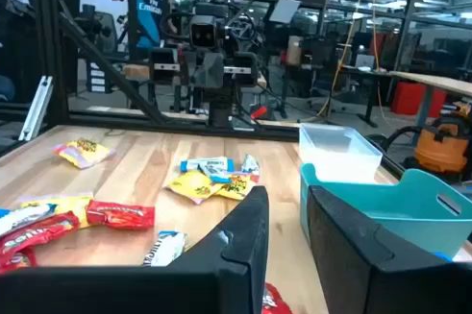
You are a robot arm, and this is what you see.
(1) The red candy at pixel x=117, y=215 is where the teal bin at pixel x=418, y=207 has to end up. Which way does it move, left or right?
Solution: Left.
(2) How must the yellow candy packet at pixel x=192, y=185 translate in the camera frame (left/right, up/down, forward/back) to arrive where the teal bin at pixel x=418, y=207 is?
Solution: Right by 33.6 centimetres, then down by 3.2 centimetres, then back by 1.0 centimetres.
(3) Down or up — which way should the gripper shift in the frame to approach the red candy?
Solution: Down.
